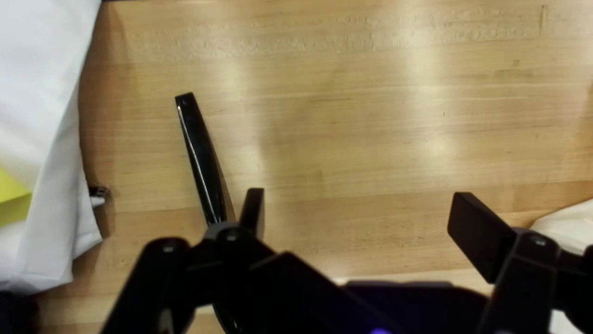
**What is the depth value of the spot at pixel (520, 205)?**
About 32 centimeters

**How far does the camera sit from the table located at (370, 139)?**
About 31 centimeters

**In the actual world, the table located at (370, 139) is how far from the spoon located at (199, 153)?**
About 15 centimeters

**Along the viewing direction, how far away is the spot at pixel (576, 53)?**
About 30 centimeters

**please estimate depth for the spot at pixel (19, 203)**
About 26 centimeters

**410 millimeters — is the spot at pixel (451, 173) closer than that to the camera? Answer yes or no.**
Yes

